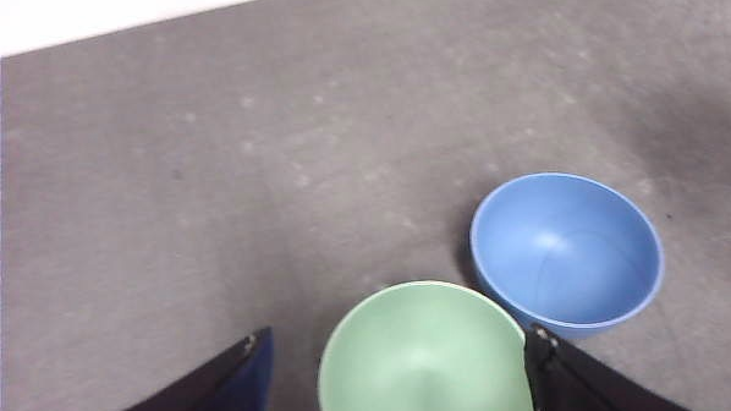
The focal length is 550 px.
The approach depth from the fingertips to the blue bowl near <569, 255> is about 353 mm.
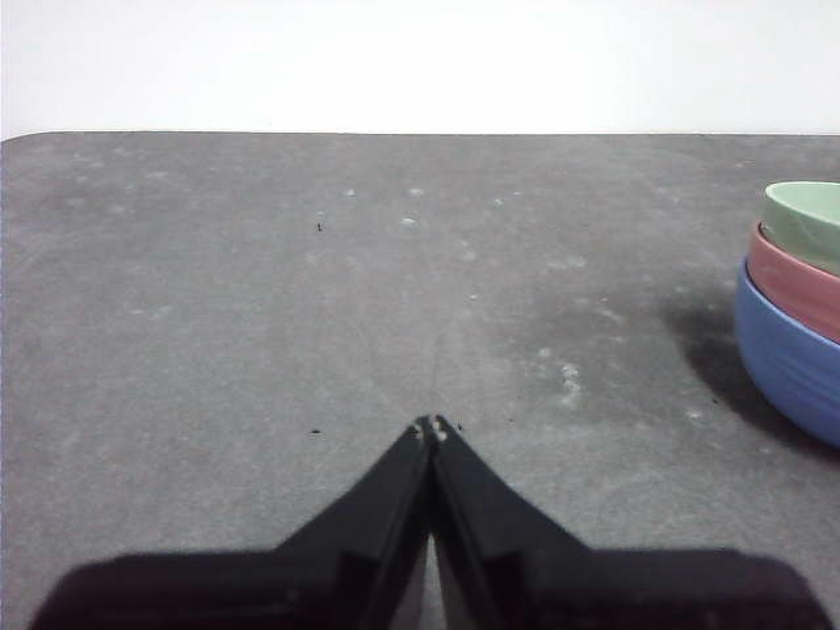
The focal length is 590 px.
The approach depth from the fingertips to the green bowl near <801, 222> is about 140 mm.
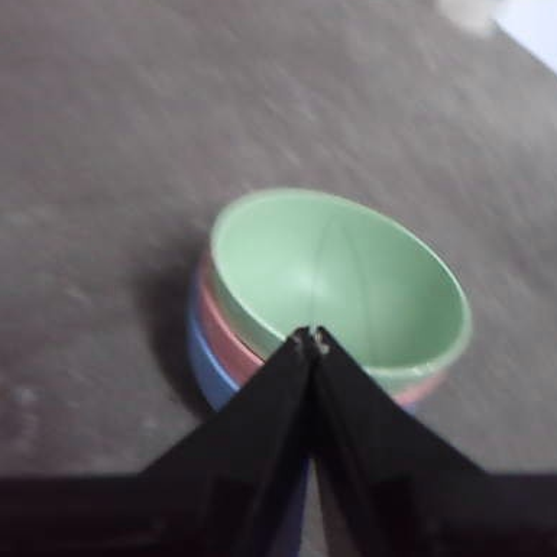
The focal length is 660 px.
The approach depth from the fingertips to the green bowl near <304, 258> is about 287 mm.
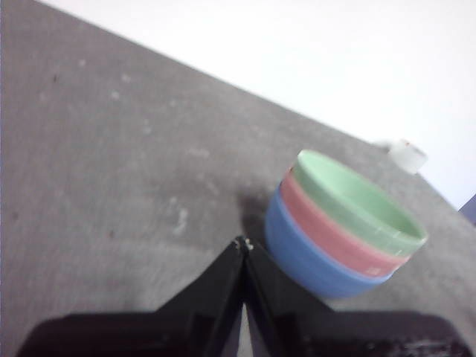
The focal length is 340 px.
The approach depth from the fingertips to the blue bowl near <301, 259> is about 148 mm.
